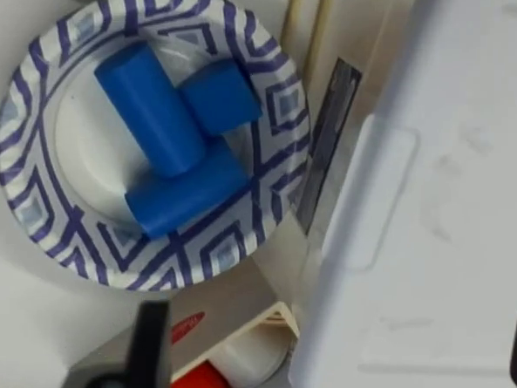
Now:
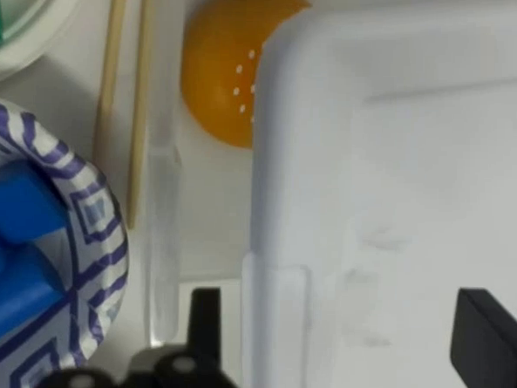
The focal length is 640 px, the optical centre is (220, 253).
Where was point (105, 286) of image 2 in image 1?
[289, 171]
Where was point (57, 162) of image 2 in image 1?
[265, 55]
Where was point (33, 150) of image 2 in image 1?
[248, 43]
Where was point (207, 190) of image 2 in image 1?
hidden
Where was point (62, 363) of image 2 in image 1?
[245, 241]
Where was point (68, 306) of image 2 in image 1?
[250, 193]
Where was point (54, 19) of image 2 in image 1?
out of view
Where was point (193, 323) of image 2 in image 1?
on the gripper
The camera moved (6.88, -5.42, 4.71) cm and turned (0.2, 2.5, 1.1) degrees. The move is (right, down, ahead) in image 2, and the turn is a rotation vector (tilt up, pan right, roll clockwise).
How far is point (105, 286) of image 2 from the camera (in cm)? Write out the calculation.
Same point in image 1: (289, 171)
Lens distortion: small
Without the rotation = (289, 171) rotated by (-0.2, -2.5, -1.1) degrees = (259, 173)
Disparity in x = 259 - 105 = 154 px
Pixels from centre = 259 - 220 = 39 px
Depth = (focal length * move right - pixels from centre * move ahead) / disparity = (640 * 6.88 - 39 * 4.71) / 154 = (4403.2 - 183.69) / 154 = 4219.51 / 154 = 27.4 cm
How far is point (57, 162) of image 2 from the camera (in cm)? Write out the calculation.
Same point in image 1: (265, 55)
Lens distortion: small
Without the rotation = (265, 55) rotated by (-0.2, -2.5, -1.1) degrees = (233, 57)
Disparity in x = 233 - 57 = 176 px
Pixels from centre = 233 - 220 = 13 px
Depth = (focal length * move right - pixels from centre * move ahead) / disparity = (640 * 6.88 - 13 * 4.71) / 176 = (4403.2 - 61.23) / 176 = 4341.97 / 176 = 24.7 cm
